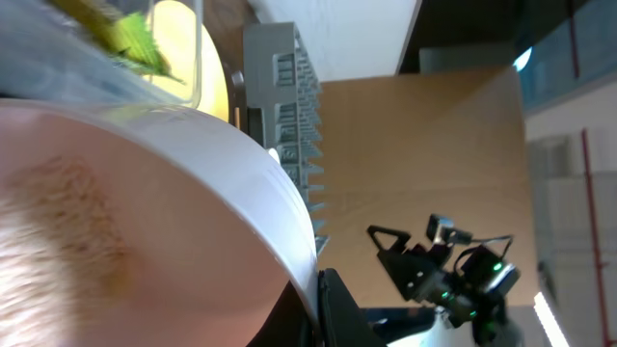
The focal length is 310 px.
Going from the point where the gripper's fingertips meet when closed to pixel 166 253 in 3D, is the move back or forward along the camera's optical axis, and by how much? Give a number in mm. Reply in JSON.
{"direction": "forward", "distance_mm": 32}

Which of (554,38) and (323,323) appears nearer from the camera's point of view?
(323,323)

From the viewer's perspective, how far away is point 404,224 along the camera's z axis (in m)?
1.089

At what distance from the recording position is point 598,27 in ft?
6.368

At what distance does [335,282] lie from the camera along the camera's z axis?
8.1 cm

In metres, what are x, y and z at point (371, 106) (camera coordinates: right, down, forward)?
(0.216, -0.240, 1.114)

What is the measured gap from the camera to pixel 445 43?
979 millimetres

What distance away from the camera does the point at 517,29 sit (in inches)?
40.72

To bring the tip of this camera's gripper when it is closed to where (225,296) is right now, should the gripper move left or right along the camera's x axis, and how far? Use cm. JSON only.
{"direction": "left", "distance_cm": 3.4}

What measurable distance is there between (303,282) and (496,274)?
52.6 centimetres

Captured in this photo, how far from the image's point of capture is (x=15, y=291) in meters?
0.098

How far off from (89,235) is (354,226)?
3.415 ft

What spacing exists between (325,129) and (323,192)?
0.226 meters

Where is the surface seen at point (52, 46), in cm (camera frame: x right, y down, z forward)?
(-16.5, -8.1, 19.8)

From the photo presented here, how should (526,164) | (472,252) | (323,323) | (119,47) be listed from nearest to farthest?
(323,323)
(119,47)
(472,252)
(526,164)

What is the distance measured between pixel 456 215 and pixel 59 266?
1129 millimetres

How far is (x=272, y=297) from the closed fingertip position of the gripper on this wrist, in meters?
0.028

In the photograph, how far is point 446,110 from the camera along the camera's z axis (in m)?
1.073

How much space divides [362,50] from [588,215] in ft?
8.896

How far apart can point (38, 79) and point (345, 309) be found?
0.232 m

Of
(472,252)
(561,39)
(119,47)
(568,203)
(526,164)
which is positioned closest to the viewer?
(119,47)

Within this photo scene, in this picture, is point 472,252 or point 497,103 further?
point 497,103

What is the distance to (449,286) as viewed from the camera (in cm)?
50.0

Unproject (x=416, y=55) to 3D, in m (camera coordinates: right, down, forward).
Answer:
(0.341, -0.382, 1.004)

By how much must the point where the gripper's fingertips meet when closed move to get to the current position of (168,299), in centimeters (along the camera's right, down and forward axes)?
(-5.9, 1.9, 3.5)

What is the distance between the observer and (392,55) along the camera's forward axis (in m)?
0.961
